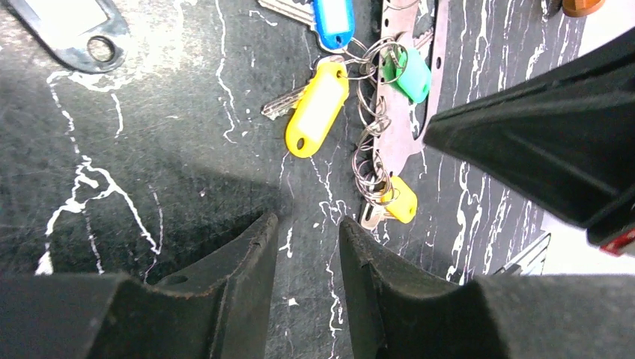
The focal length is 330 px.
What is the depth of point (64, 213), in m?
0.10
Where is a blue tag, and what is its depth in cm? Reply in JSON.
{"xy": [340, 15], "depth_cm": 15.0}
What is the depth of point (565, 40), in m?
0.45
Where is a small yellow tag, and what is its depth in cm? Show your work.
Position in the image: (325, 95)
Edge pixels: (293, 154), (341, 64)
Apparent size = √((341 − 293)² + (154 − 64)²) = 102 px
True size ≈ 5.1 cm
Depth = focal length × true size ÷ apparent size = 330 × 5.1 ÷ 102 = 16.5 cm
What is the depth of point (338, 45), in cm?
15.4
